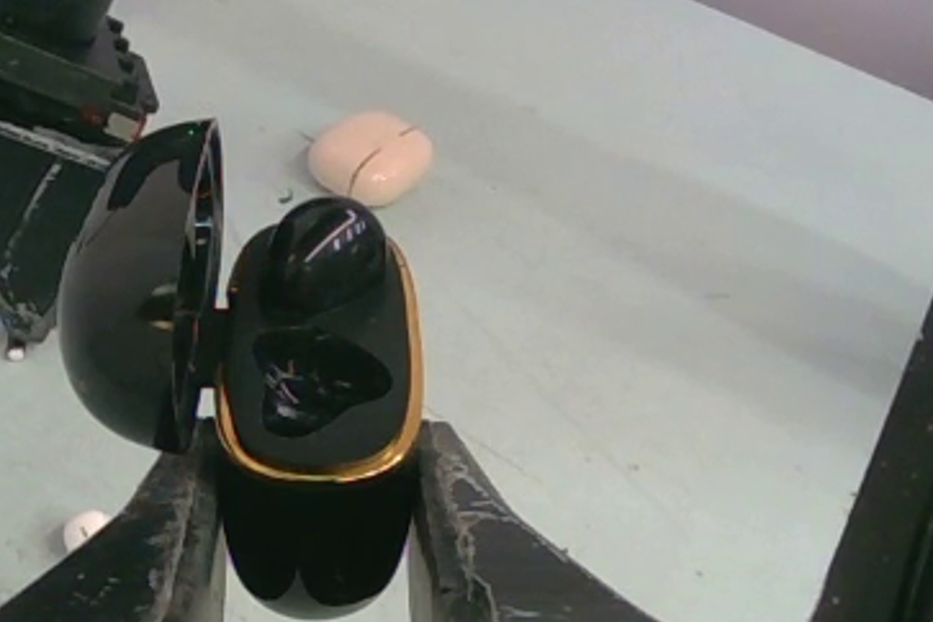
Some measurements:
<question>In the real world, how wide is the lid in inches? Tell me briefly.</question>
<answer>0.7 inches wide.</answer>
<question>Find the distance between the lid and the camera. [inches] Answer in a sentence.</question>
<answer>I'd say 4.4 inches.</answer>
